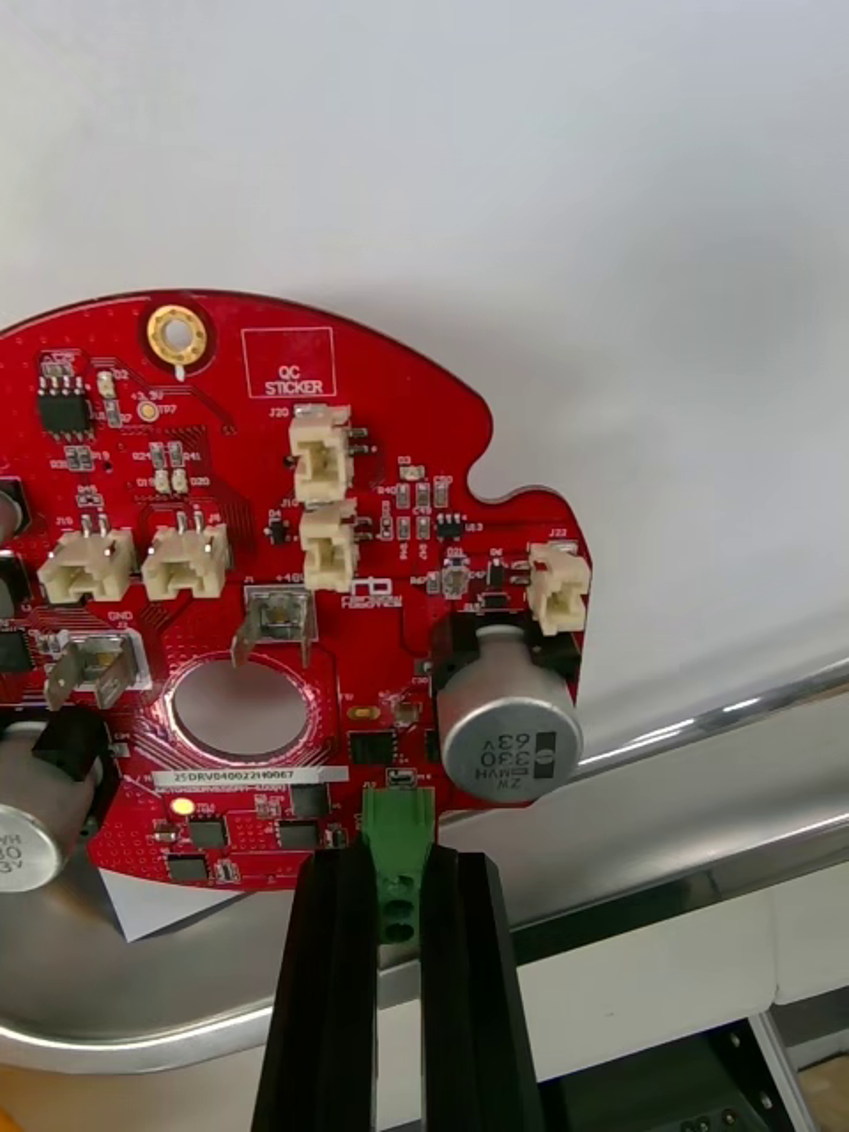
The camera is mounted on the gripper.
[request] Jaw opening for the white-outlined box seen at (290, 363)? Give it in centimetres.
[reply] 1.1 cm
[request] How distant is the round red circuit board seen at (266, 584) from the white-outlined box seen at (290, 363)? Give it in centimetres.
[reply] 3.1 cm
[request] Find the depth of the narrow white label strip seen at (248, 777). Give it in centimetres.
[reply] 11.2 cm
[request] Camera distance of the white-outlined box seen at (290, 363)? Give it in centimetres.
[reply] 8.6 cm
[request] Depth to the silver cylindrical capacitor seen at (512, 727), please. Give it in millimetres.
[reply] 90 mm
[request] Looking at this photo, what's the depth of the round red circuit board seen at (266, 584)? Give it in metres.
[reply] 0.098 m
